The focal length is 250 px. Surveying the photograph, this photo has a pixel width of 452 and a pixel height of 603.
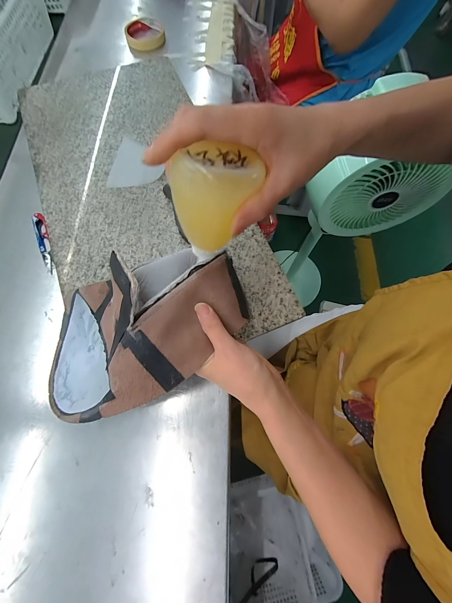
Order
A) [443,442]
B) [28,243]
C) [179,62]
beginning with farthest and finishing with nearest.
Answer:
[179,62], [28,243], [443,442]

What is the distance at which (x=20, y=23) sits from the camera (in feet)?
1.678

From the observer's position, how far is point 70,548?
0.271 m

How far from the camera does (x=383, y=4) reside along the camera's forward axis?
0.487 m

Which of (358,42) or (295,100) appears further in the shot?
(295,100)

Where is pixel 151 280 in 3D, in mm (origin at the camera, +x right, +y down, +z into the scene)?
(-89, -25, 298)

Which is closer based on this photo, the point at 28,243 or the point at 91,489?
the point at 91,489

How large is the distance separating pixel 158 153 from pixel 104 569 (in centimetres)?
40.5

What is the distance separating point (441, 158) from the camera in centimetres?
28.3

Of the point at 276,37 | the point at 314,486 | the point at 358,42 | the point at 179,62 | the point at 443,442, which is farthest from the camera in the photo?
the point at 276,37

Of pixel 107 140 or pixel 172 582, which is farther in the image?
pixel 107 140

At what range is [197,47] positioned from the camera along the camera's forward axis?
57.0cm

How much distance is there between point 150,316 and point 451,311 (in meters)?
0.240

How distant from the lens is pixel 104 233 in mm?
376

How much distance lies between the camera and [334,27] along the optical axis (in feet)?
1.804

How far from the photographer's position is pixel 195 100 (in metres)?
0.508

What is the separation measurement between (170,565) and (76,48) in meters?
0.948

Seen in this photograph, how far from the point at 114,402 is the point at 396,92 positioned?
376mm

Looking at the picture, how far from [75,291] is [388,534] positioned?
40.6 centimetres

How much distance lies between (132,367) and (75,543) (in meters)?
0.226

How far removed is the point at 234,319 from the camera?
26.2cm

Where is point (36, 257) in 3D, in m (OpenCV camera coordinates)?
(-0.288, -0.067, 0.381)

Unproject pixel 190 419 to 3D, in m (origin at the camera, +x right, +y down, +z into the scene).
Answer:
(-0.044, 0.147, 0.312)
